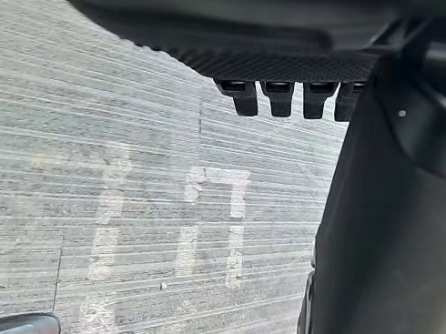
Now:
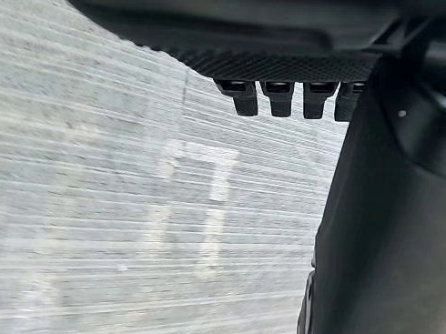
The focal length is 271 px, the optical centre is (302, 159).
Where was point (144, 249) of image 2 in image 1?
[180, 267]
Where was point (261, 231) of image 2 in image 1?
[276, 241]
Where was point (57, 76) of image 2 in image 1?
[93, 119]
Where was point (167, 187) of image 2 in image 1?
[194, 209]
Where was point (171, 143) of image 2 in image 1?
[193, 170]
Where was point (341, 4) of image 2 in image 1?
on the gripper
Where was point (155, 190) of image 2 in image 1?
[184, 213]
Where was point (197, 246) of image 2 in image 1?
[224, 260]
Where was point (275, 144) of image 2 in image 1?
[280, 162]
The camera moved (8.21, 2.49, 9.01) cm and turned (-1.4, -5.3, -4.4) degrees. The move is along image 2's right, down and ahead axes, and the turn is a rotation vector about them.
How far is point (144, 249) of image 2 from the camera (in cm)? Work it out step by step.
Same point in image 1: (180, 267)
Lens distortion: small
Without the rotation = (180, 267) rotated by (1.4, 5.3, 4.4) degrees = (203, 247)
Parallax in x = 203 - 144 = 59 px
Pixels from centre = 203 - 302 = -99 px
Depth = (focal length · move right - pixels from centre · move ahead) / parallax = (271 · 8.21 - (-99) · 9.01) / 59 = (2224.91 - (-891.99)) / 59 = 3116.9 / 59 = 52.8 cm
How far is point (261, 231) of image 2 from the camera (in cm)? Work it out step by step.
Same point in image 1: (276, 241)
Lens distortion: small
Without the rotation = (276, 241) rotated by (1.4, 5.3, 4.4) degrees = (295, 232)
Parallax in x = 295 - 261 = 34 px
Pixels from centre = 295 - 302 = -7 px
Depth = (focal length · move right - pixels from centre · move ahead) / parallax = (271 · 8.21 - (-7) · 9.01) / 34 = (2224.91 - (-63.07)) / 34 = 2287.98 / 34 = 67.3 cm
